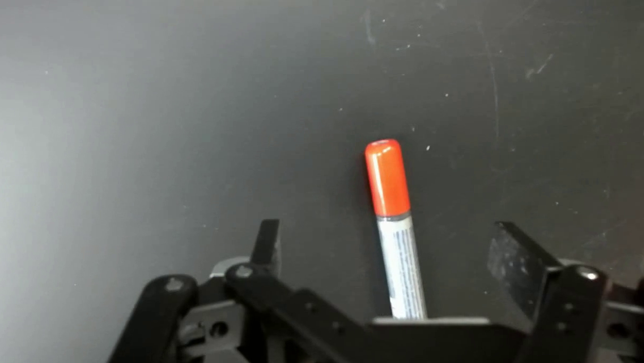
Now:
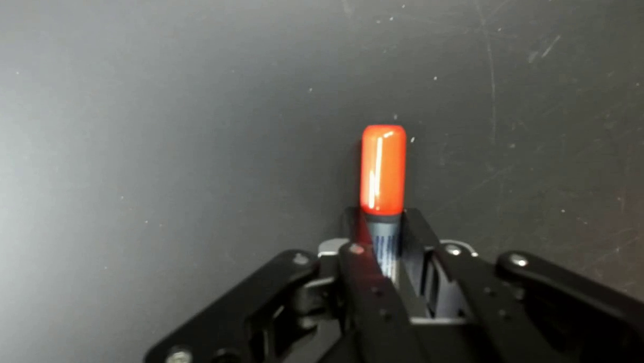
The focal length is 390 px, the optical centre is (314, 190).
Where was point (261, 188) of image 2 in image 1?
[299, 192]
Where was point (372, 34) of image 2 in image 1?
[392, 59]
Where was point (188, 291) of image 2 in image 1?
hidden
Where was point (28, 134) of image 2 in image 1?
[105, 154]
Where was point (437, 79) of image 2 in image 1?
[447, 95]
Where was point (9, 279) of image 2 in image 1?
[91, 275]
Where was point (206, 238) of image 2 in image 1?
[254, 236]
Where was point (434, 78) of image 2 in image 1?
[445, 94]
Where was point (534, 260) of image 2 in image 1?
on the gripper
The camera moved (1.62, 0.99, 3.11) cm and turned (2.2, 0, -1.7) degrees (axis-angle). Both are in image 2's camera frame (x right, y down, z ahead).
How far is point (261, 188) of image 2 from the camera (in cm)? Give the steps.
Match in image 1: (299, 192)
Lens distortion: small
Corrected for the turn = (299, 192) rotated by (-2.2, 0, 1.7) degrees = (299, 207)
Parallax in x = 299 − 261 = 38 px
Pixels from centre = 299 − 314 = -15 px
Depth = (focal length × move right − pixels from centre × move ahead) / parallax = (390 × 1.62 − (-15) × 3.11) / 38 = (631.8 − (-46.65)) / 38 = 678.45 / 38 = 17.9 cm
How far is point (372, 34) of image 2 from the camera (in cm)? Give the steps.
Match in image 1: (392, 59)
Lens distortion: small
Corrected for the turn = (392, 59) rotated by (-2.2, 0, 1.7) degrees = (395, 78)
Parallax in y = 78 − 34 = 44 px
Pixels from centre = 78 − 190 = -112 px
Depth = (focal length × move down − pixels from centre × move ahead) / parallax = (390 × 0.99 − (-112) × 3.11) / 44 = (386.1 − (-348.32)) / 44 = 734.42 / 44 = 16.7 cm
